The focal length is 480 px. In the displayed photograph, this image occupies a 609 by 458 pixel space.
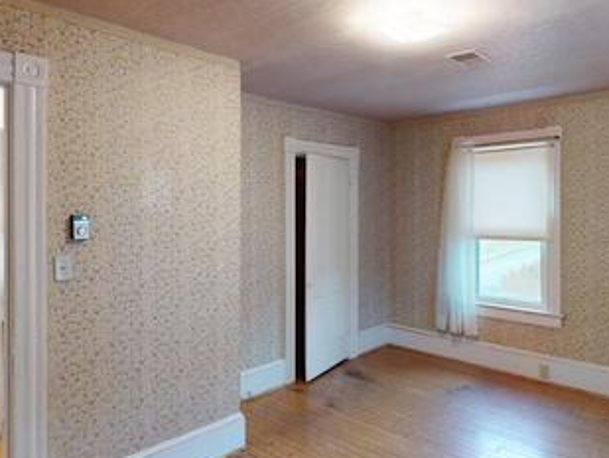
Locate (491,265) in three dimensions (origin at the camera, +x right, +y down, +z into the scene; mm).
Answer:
(1791, 341, 4507)

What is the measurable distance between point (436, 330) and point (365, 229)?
1.25 m

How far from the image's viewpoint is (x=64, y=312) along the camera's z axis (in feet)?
7.55

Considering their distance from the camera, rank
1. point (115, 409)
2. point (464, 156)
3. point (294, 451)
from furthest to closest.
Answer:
1. point (464, 156)
2. point (294, 451)
3. point (115, 409)

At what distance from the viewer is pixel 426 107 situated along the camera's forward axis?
4362 millimetres

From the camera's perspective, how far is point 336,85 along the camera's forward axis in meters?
3.59

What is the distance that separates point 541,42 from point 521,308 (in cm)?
251

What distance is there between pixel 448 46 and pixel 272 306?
2.50 metres

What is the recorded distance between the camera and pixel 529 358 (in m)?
4.21

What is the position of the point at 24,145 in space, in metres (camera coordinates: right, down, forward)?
(-1.24, -0.38, 2.14)

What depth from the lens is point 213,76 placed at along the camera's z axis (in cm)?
288

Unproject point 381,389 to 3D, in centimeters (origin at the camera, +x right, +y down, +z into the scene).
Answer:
(65, 134, 404)

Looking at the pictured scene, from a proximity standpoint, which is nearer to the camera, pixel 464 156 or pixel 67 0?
pixel 67 0

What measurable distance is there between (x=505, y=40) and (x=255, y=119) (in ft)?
6.71

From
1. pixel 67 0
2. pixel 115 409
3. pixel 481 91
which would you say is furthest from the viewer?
pixel 481 91

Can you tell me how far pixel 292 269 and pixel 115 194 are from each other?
6.71 ft

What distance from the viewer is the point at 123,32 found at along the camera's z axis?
244cm

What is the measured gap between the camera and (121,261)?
250 centimetres

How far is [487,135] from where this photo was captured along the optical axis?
4.38 metres

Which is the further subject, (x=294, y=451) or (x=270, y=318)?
(x=270, y=318)

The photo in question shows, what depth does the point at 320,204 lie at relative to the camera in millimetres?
4390

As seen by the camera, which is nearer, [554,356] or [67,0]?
[67,0]

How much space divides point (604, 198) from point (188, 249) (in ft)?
10.7
